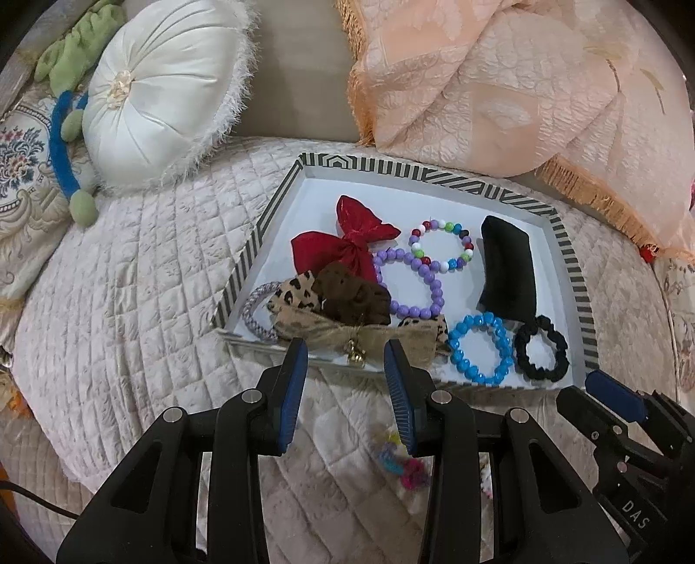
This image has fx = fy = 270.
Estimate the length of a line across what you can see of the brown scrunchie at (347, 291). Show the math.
Actual span ≈ 6.2 cm
Edge pixels: (314, 280), (390, 321)
Span in pixels = √((390 - 314)² + (321 - 280)²) = 86 px
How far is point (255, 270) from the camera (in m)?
0.231
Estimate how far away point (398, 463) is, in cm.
14.6
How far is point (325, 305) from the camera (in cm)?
19.7
